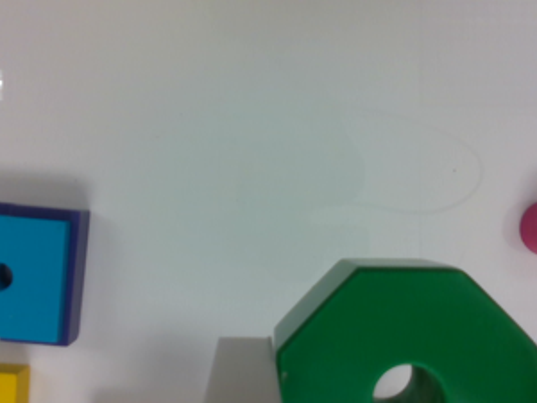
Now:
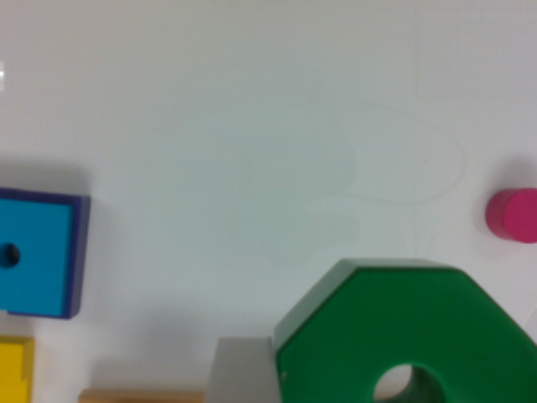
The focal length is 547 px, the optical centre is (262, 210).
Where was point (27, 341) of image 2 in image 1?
[22, 369]
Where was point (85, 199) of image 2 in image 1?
[83, 214]
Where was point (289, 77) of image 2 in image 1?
[304, 82]
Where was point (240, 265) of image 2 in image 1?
[253, 286]
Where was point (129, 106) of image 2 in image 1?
[132, 114]
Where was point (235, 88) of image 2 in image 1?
[246, 94]
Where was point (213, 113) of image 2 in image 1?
[223, 121]
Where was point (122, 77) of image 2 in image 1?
[125, 84]
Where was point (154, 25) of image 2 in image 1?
[160, 28]
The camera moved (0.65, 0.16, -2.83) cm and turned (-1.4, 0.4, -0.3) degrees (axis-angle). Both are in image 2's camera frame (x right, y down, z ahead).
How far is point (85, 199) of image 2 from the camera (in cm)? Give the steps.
In image 1: (83, 214)
Lens distortion: small
Corrected for the turn = (83, 214) rotated by (1.4, -0.4, 0.3) degrees = (79, 200)
Parallax in x = 79 - 85 = -6 px, too small to triangulate
Estimated depth: about 35.3 cm
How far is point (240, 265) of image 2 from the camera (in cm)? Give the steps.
In image 1: (253, 286)
Lens distortion: small
Corrected for the turn = (253, 286) rotated by (1.4, -0.4, 0.3) degrees = (249, 272)
Parallax in x = 249 - 240 = 9 px, too small to triangulate
Estimated depth: about 36.7 cm
